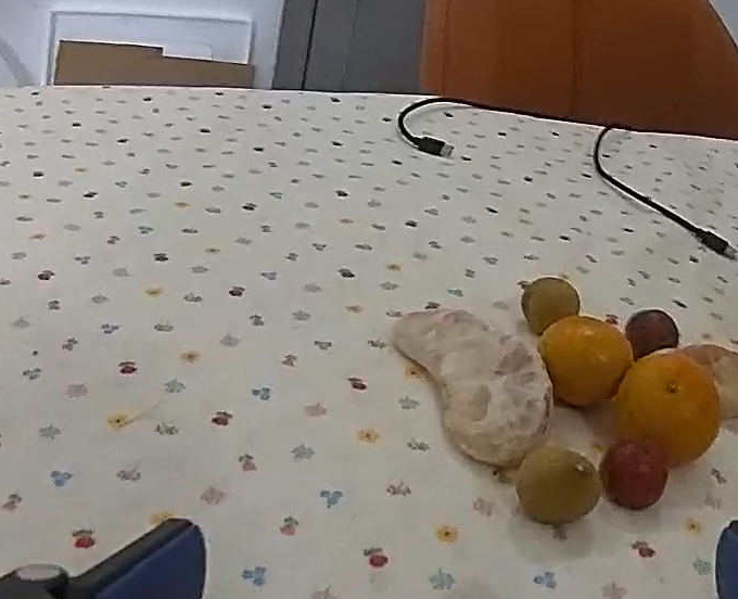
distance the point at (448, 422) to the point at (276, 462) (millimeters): 64
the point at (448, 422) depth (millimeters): 284
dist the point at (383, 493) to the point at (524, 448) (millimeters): 53
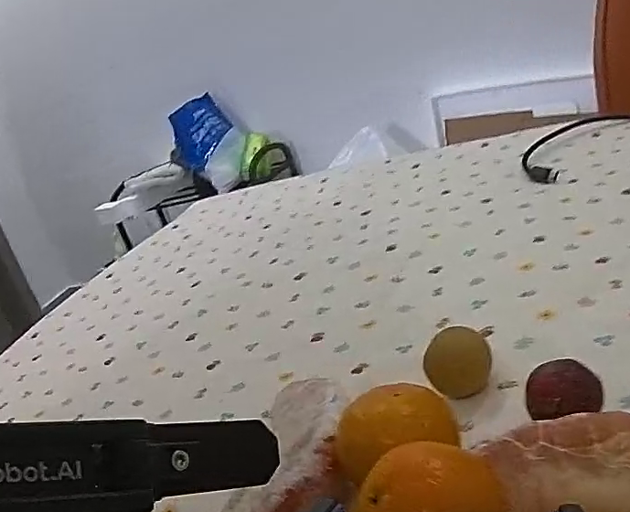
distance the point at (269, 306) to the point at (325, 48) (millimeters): 1573
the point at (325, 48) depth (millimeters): 1830
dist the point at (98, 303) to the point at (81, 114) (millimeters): 2050
